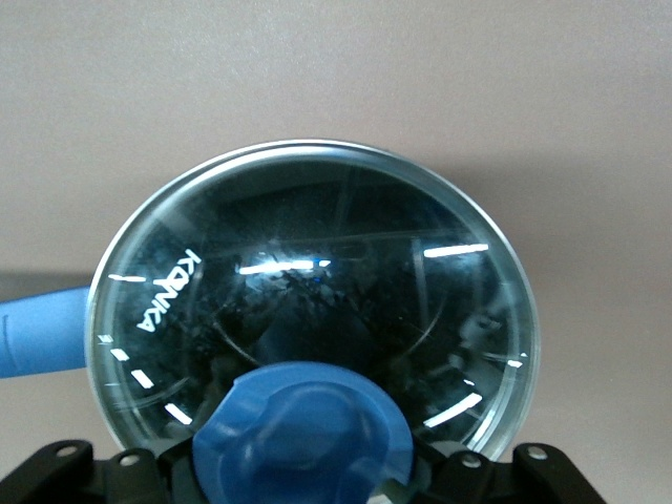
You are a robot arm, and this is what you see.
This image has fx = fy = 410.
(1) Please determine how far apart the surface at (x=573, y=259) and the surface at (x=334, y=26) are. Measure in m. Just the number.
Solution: 0.20
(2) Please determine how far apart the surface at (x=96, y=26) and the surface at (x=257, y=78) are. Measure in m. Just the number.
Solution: 0.08
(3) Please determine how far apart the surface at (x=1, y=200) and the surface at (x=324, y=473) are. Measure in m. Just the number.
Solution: 0.25
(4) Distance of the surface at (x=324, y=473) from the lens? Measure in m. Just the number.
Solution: 0.11
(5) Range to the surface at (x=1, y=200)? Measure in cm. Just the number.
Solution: 24
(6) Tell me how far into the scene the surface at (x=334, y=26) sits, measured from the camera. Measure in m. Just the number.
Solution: 0.21
